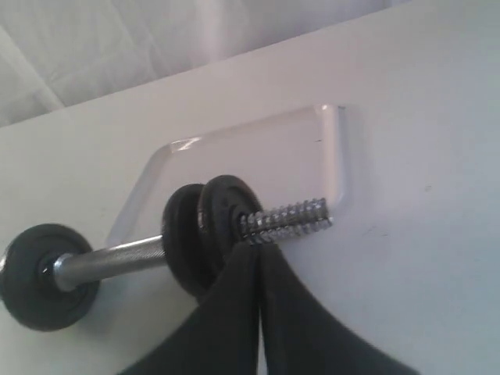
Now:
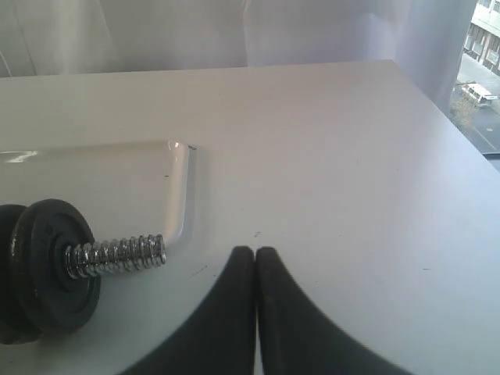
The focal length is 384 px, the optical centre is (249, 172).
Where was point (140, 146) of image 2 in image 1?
[288, 116]
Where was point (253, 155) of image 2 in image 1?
[410, 103]
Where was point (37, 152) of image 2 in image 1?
[199, 138]
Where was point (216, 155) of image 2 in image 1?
[367, 111]
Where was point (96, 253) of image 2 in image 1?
[268, 220]
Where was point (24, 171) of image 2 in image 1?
[195, 155]
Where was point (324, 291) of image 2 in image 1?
out of view
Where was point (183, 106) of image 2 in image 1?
[324, 67]
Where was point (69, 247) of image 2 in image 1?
[244, 216]
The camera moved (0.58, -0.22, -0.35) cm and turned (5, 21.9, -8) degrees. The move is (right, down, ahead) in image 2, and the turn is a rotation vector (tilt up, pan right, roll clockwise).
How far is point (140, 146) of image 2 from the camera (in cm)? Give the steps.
In image 1: (288, 116)
Lens distortion: small
Without the rotation = (288, 116) rotated by (-5, -21.9, 8) degrees = (144, 145)
Shift in x = 144 - 140 = 4 px, too small to triangulate
Depth by eye ≈ 52.4 cm
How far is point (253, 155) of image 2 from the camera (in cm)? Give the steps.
In image 1: (410, 103)
Lens distortion: small
Without the rotation = (410, 103) rotated by (-5, -21.9, 8) degrees = (259, 153)
Shift in x = 259 - 253 = 6 px, too small to triangulate
Depth by eye ≈ 50.9 cm
